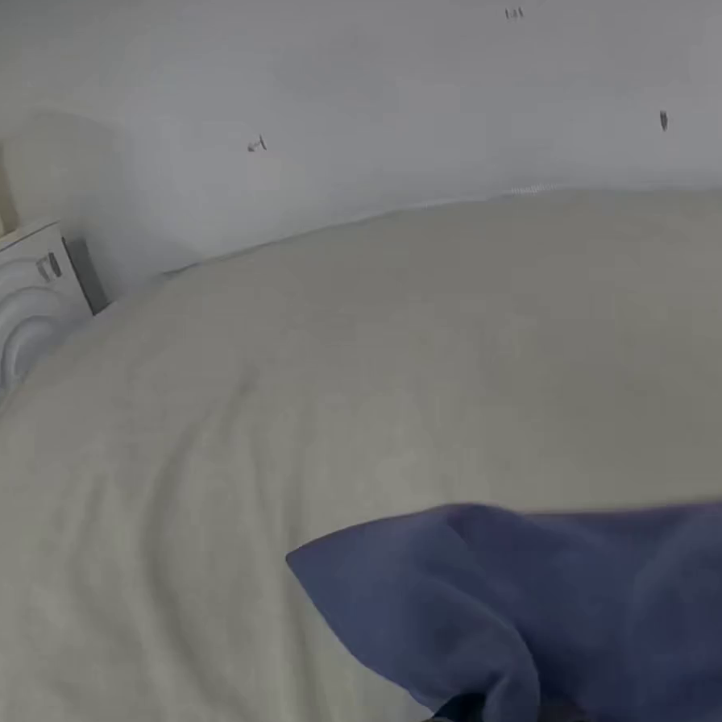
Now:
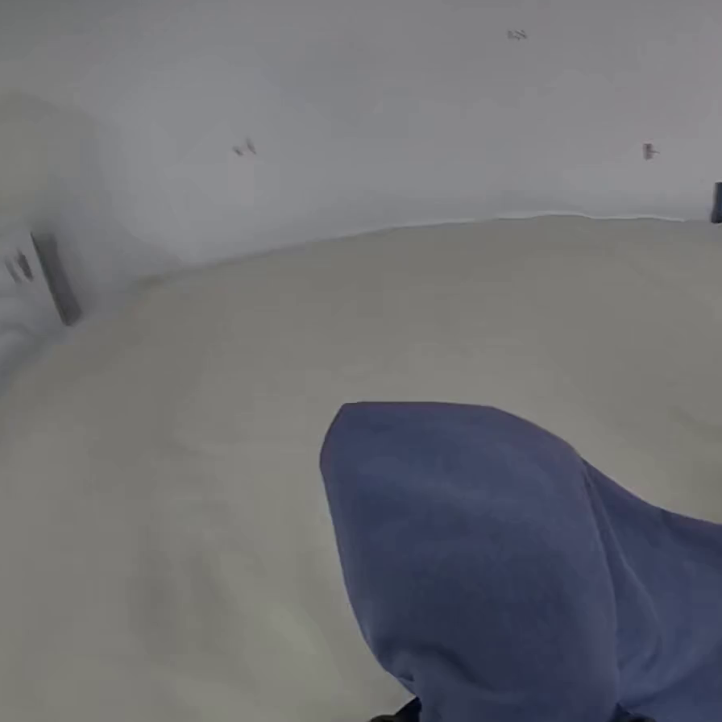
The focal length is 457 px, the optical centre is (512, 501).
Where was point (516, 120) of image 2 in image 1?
[521, 96]
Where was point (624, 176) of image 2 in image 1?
[640, 147]
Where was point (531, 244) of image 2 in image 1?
[526, 208]
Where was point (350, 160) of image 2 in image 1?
[357, 148]
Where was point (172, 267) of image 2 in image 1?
[194, 261]
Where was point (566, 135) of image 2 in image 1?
[575, 108]
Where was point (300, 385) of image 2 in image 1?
[242, 336]
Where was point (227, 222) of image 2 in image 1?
[244, 215]
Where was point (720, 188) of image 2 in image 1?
out of view
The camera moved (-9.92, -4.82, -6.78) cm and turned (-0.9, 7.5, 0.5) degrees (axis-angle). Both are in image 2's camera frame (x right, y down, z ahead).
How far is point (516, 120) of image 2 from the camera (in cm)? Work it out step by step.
Match in image 1: (521, 96)
Lens distortion: too large to triangulate
Depth by eye ≈ 82.4 cm
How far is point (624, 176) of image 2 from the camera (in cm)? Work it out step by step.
Match in image 1: (640, 147)
Lens distortion: too large to triangulate
Depth by eye ≈ 95.7 cm
